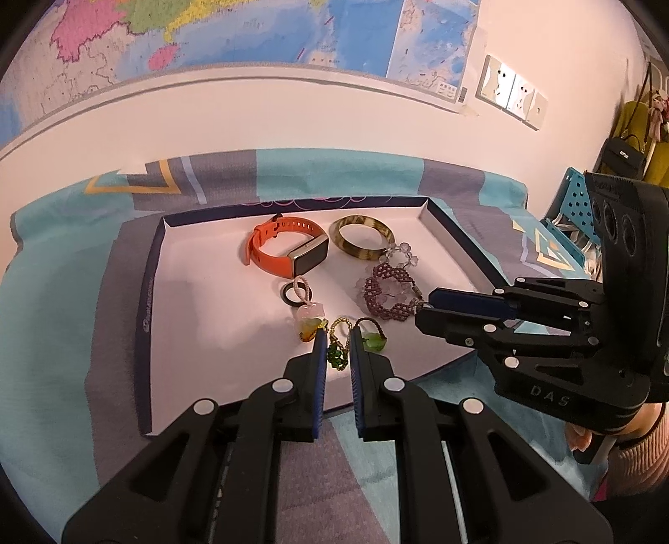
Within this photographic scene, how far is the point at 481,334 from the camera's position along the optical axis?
0.12m

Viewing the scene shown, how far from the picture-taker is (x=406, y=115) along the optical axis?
1.035 ft

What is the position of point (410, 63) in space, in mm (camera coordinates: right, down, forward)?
(100, -280, 255)

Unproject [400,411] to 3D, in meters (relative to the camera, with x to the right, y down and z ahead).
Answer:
(0.019, 0.043, 0.067)

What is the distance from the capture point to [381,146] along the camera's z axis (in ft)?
1.12

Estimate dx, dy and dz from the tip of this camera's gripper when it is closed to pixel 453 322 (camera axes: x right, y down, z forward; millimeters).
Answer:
(68, -5, 5)

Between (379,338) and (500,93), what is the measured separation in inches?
18.59

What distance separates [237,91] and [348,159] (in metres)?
0.17

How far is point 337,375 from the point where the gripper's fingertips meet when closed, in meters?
0.04

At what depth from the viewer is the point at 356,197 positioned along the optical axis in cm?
26.1

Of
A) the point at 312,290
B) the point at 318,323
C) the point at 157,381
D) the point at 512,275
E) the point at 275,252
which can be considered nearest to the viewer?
the point at 157,381

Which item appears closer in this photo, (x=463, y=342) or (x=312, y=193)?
(x=463, y=342)

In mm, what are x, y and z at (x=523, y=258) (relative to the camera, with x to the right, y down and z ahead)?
(273, -17, 302)

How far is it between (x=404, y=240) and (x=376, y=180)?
128mm

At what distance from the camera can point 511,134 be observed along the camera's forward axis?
389 mm

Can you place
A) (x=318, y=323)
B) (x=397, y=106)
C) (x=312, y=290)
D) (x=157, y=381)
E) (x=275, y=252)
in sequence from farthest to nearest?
(x=397, y=106), (x=275, y=252), (x=312, y=290), (x=318, y=323), (x=157, y=381)

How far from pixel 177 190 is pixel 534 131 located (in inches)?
27.67

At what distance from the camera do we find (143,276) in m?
0.14

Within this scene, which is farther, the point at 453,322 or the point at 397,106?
the point at 397,106

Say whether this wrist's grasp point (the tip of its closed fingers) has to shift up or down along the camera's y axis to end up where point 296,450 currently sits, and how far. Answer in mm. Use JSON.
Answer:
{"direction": "down", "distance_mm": 68}

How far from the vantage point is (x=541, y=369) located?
79 millimetres

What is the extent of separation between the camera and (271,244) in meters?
0.23

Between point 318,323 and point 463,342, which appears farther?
point 318,323

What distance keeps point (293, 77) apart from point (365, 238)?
0.21 metres

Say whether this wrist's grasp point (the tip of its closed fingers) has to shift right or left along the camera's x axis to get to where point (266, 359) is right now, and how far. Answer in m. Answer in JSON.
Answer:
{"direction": "left", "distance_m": 0.045}

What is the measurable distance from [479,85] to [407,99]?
152mm

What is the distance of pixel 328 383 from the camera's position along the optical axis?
0.15 m
